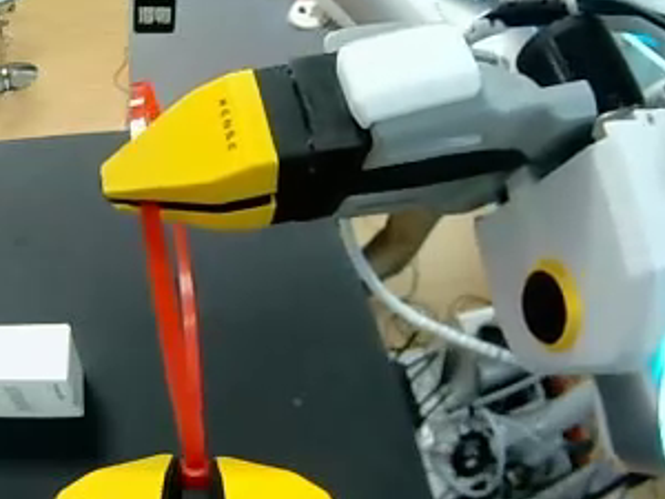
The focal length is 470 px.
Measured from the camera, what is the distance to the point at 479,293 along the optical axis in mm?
1937

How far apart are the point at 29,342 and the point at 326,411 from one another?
1.155 feet

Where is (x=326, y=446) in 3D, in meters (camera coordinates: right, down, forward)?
(0.003, 0.231, 0.525)

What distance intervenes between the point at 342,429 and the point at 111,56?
104.32 inches

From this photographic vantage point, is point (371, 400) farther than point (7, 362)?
Yes

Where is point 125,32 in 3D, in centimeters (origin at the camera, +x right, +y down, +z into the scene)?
(-128.3, -146.5, 264.5)

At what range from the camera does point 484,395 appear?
1.180 metres

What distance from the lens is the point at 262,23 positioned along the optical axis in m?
1.650

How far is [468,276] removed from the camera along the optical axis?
1.983 metres

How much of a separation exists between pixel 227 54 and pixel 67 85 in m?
1.091

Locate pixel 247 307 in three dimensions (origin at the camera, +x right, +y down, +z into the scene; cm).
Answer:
(-11.3, 7.7, 61.7)

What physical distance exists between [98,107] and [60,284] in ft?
6.180

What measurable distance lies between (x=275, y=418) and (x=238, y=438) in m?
0.052

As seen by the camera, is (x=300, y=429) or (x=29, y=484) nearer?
(x=29, y=484)

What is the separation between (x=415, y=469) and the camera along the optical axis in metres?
0.537

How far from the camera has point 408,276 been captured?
1.873m

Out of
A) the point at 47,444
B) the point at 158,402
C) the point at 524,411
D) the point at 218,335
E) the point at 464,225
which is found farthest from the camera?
the point at 464,225

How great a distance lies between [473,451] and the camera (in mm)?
1187

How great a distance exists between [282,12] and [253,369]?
151.0cm

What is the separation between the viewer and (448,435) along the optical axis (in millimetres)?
1236

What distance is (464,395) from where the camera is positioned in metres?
1.224

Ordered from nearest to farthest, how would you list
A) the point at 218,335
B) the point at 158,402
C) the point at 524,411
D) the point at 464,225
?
the point at 158,402, the point at 218,335, the point at 524,411, the point at 464,225

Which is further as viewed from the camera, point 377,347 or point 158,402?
point 377,347
